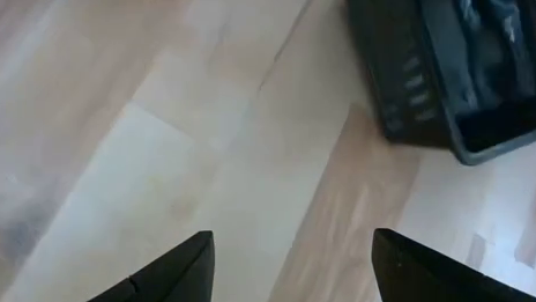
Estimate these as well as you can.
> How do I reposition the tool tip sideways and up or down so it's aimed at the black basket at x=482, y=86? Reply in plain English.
0.106 m right and 0.036 m up.
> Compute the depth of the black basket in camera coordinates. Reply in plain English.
0.194 m from the camera.
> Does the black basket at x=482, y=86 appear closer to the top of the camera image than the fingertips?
Yes.
